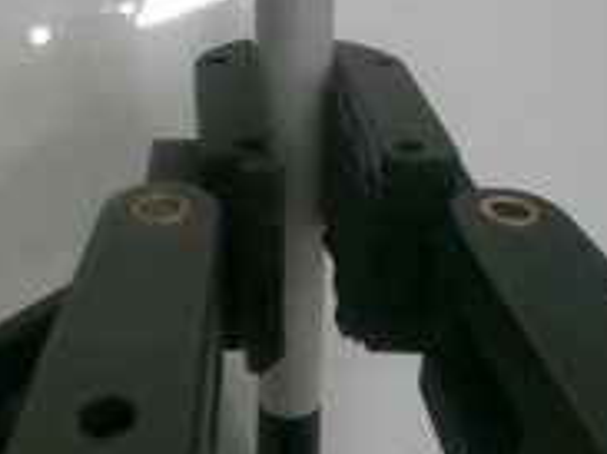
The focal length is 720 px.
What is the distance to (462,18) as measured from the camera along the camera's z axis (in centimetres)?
15.6

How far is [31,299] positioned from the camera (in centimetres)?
10.9

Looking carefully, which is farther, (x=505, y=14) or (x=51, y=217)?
(x=505, y=14)

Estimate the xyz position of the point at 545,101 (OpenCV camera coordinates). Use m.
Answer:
(0.056, -0.030, 0.170)

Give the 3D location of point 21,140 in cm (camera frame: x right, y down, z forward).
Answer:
(-4.4, -1.3, 10.7)

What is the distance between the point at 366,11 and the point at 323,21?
0.045m

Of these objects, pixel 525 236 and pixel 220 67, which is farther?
pixel 220 67

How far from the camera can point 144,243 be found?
73 mm

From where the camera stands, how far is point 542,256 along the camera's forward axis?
74mm

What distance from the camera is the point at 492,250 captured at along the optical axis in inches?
2.96

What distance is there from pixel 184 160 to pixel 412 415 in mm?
81

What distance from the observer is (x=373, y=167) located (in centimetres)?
8.7

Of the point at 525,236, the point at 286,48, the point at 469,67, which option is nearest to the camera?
the point at 525,236

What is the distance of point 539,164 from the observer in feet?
0.555

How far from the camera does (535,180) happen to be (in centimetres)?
16.8

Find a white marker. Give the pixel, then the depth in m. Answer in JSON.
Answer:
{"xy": [300, 38], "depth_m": 0.101}

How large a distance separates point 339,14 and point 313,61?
1.63 inches

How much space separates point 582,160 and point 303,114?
0.321 feet
